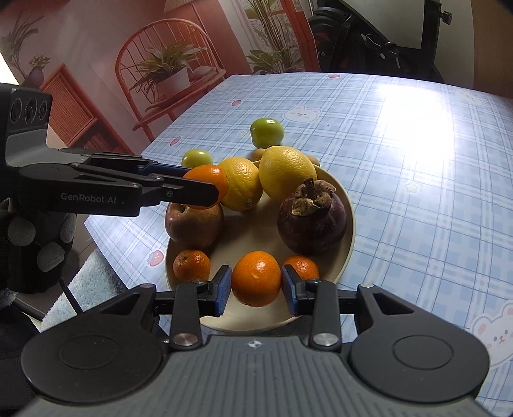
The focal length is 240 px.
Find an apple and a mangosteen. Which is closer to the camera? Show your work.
Apple: pixel (191, 227), depth ≈ 23.5 cm
Mangosteen: pixel (312, 217), depth ≈ 18.2 cm
Compare the depths: 18.2 < 23.5
Closer: mangosteen
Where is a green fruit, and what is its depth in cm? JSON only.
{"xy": [268, 132], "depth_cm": 32.0}
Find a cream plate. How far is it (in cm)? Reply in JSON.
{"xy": [250, 230], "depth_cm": 26.0}
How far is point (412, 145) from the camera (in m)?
0.25
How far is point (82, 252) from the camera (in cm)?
135.5
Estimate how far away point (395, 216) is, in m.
0.21
